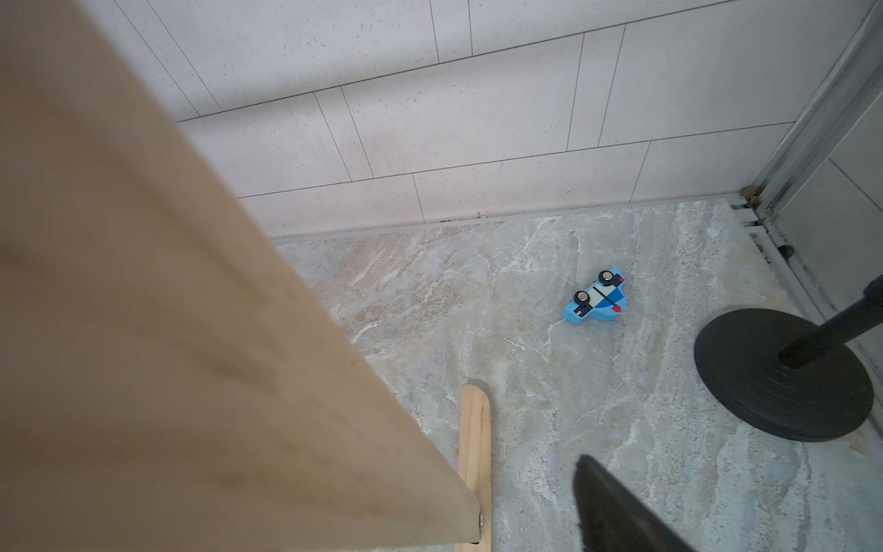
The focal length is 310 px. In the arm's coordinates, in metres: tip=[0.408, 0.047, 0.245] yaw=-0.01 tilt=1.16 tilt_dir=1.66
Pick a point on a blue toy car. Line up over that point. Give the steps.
Blue toy car: pixel (599, 303)
Spot straight below the gripper: (429, 469)
Offset right in the image ≈ 0.149 m
Offset up in the image ≈ 0.189 m
Image right, in the arm's axes = (cos(yaw), sin(yaw)) = (cos(-0.01), sin(-0.01)) = (1.000, -0.010)
Image up, in the arm's axes = (-sin(yaw), cos(yaw)) = (0.010, 1.000)
Move = offset right * image right + offset up * image up = 0.149 * (1.000, -0.010) + 0.189 * (0.010, 1.000) = (0.151, 0.188) m
Target = tip + move = (0.408, 0.047) + (0.151, 0.188) = (0.559, 0.235) m
Distance to move = sqrt(0.151^2 + 0.188^2) = 0.241 m
Lined up to begin with (within 0.02 m)? 0.241 >= 0.02, so no
